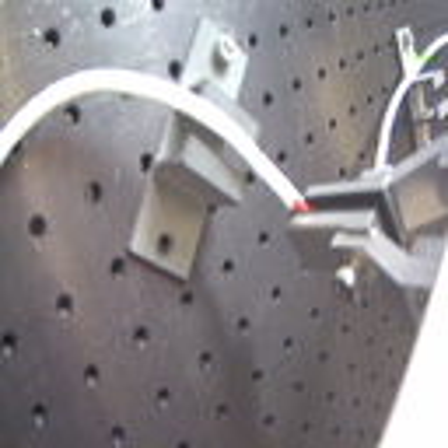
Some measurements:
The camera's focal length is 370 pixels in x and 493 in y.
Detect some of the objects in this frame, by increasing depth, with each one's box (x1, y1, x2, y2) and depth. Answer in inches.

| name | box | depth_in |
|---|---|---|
| grey plastic bracket | [130, 18, 259, 280] | 5.5 |
| grey plastic bracket | [396, 28, 444, 150] | 11.0 |

